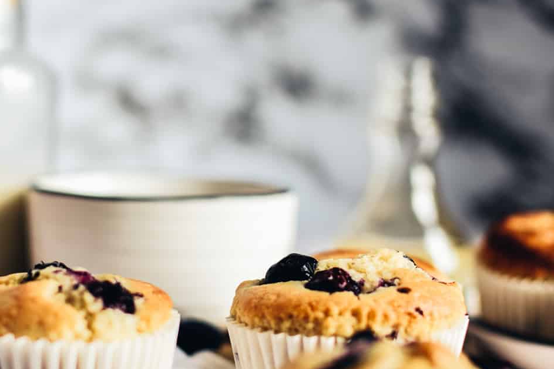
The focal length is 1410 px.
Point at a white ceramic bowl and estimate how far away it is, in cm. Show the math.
Location: (165, 231)
Edges: (30, 216), (292, 246)
Apparent size = √((292 - 30)² + (246 - 216)²) = 264 px
Actual size ≈ 10.9 cm
Depth = focal length × actual size / apparent size = 1410 × 10.9 / 264 = 58.2 cm
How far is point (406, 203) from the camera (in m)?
0.716
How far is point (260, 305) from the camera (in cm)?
47.9
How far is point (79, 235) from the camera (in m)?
0.584
